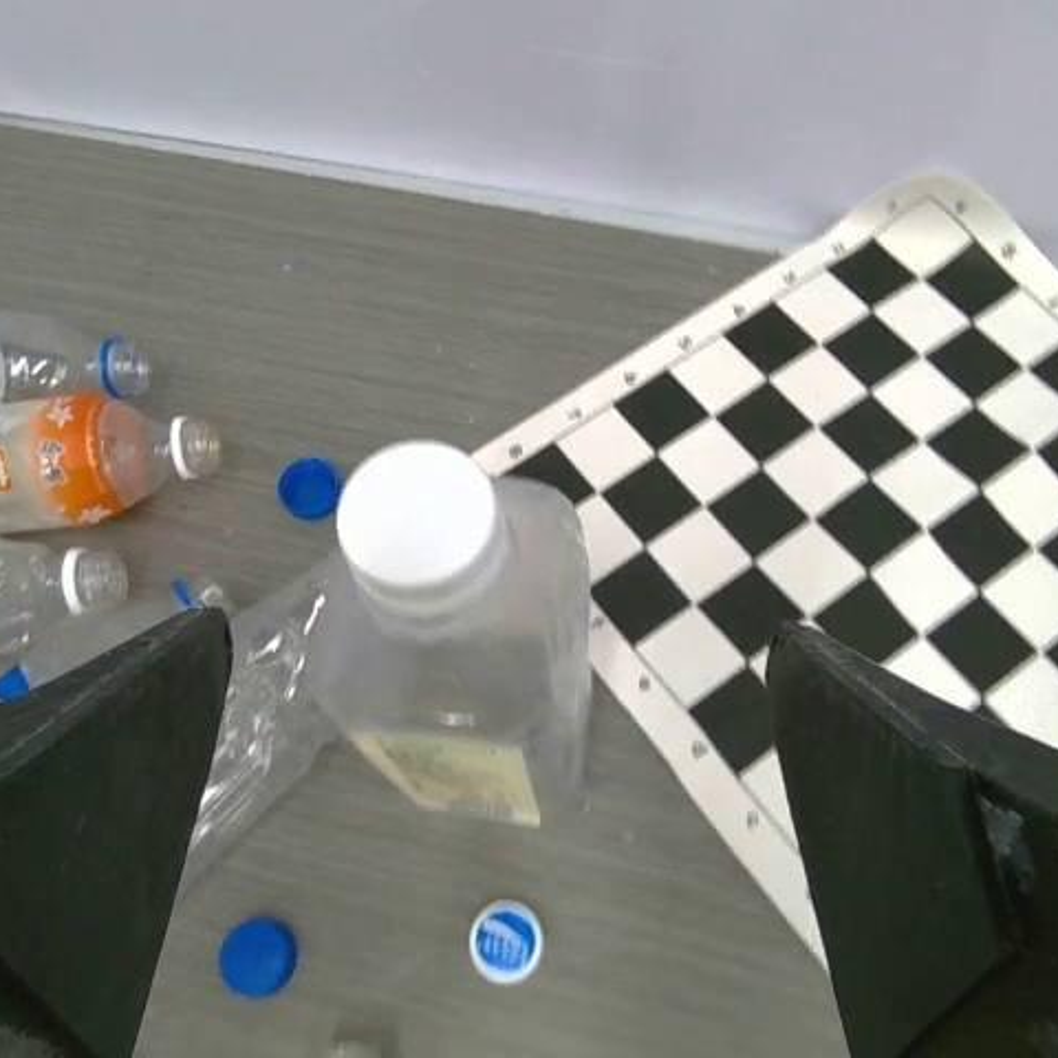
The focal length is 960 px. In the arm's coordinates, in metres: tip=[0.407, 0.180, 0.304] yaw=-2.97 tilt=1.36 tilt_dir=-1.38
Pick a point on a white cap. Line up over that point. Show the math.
White cap: pixel (417, 512)
Where the gripper would land: (552, 879)
Gap right in the picture ≈ -0.023 m
Gap up in the picture ≈ 0.054 m
Picture right, in the arm's axes = (cos(yaw), sin(yaw)) = (cos(-2.97), sin(-2.97)) = (-0.985, -0.171)
Picture up, in the arm's axes = (-sin(yaw), cos(yaw)) = (0.171, -0.985)
Move = gap right * picture right + gap up * picture up = -0.023 * (-0.985, -0.171) + 0.054 * (0.171, -0.985) = (0.032, -0.049) m
Goal = tip + move = (0.407, 0.180) + (0.032, -0.049) = (0.439, 0.131) m
Distance to move = sqrt(0.032^2 + (-0.049)^2) = 0.059 m
Lined up before moving (within 0.02 m)? 0.059 >= 0.02, so no
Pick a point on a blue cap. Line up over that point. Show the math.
Blue cap: pixel (261, 942)
Where the gripper would land: (552, 879)
Gap right in the picture ≈ -0.120 m
Gap up in the picture ≈ -0.026 m
Picture right, in the arm's axes = (cos(yaw), sin(yaw)) = (cos(-2.97), sin(-2.97)) = (-0.985, -0.171)
Picture up, in the arm's axes = (-sin(yaw), cos(yaw)) = (0.171, -0.985)
Move = gap right * picture right + gap up * picture up = -0.120 * (-0.985, -0.171) + (-0.026) * (0.171, -0.985) = (0.114, 0.046) m
Goal = tip + move = (0.407, 0.180) + (0.114, 0.046) = (0.521, 0.226) m
Distance to move = sqrt(0.114^2 + 0.046^2) = 0.123 m
Lined up before moving (within 0.02 m)? 0.123 >= 0.02, so no
